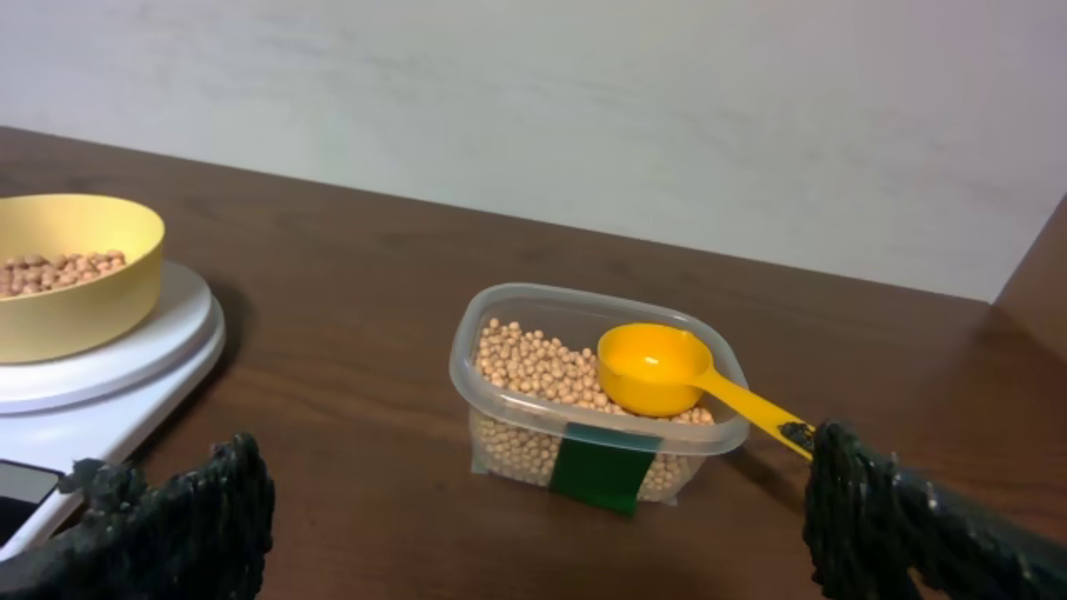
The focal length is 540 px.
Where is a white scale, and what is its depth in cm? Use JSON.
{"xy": [87, 402], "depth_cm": 27.1}
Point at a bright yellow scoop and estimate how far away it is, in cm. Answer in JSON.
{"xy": [657, 382], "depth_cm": 28.6}
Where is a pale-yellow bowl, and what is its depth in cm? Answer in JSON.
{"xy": [60, 322], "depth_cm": 25.2}
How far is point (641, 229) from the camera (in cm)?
62.1
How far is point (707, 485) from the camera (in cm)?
31.8
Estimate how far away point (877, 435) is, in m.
0.383
